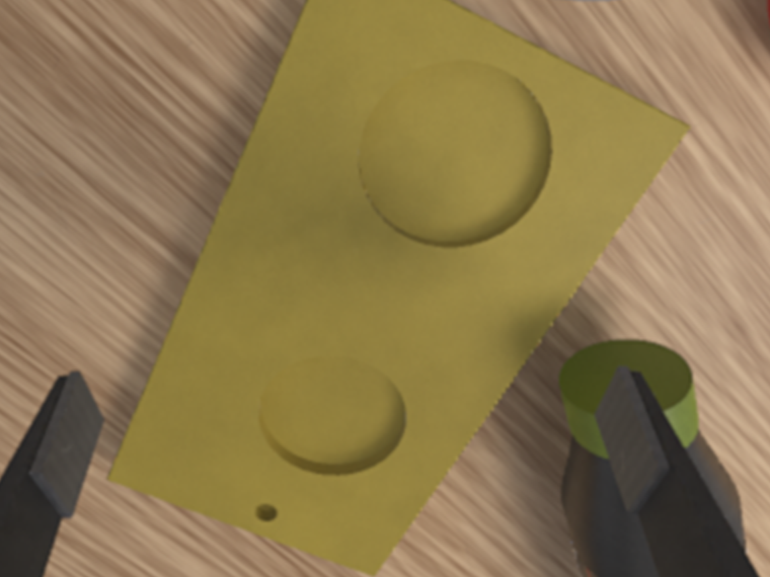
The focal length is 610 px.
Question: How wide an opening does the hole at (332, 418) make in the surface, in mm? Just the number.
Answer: 42

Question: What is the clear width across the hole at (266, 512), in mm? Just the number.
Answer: 7

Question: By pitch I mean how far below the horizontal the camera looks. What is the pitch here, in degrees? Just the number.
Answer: 62

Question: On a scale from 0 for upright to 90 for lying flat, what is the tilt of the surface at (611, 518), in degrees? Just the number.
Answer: 44

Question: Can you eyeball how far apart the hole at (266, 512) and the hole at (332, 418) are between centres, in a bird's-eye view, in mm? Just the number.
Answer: 41

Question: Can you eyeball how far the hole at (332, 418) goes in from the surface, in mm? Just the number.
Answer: 5

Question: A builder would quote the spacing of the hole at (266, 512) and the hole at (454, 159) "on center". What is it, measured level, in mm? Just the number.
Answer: 122

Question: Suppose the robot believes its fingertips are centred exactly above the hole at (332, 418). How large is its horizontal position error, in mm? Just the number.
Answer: 40

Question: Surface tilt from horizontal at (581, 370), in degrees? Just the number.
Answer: 90

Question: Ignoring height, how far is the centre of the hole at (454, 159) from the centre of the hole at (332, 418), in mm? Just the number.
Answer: 81

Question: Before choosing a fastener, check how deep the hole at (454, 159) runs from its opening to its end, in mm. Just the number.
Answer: 4

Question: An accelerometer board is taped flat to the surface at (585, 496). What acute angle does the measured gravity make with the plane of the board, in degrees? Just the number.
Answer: 21

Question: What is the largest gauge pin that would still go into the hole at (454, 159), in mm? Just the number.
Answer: 45

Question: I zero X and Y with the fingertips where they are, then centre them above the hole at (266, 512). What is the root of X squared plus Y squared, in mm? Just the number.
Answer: 80

